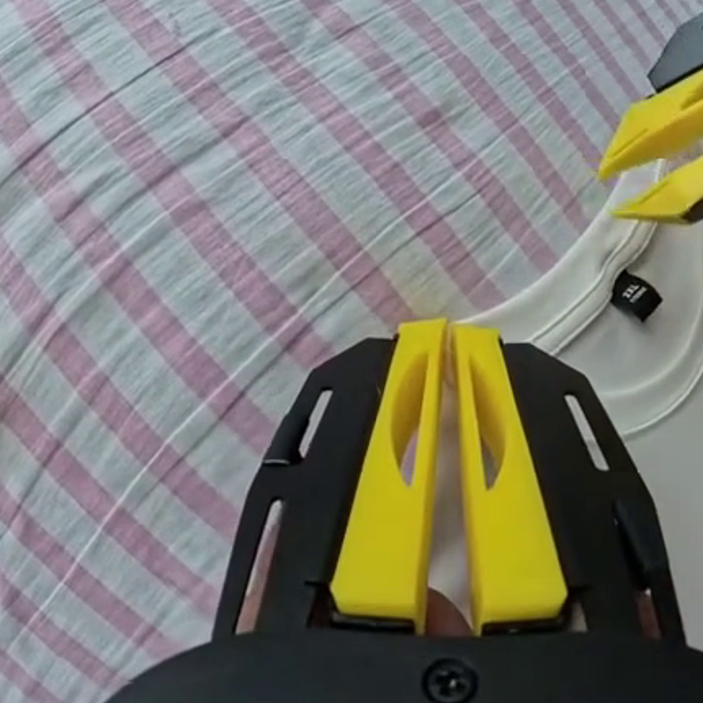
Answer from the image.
> Depth estimate for the spot at pixel x=674, y=2, please. Roughly is fine.
25 centimeters
> The spot at pixel x=595, y=61 nearer to the lens than the spot at pixel x=172, y=525?
nope
> Could you estimate how far the spot at pixel x=69, y=347 is from the camera? Roughly is fine.
18 centimeters
> Find the depth of the spot at pixel x=139, y=80. Roughly is fine.
18 centimeters
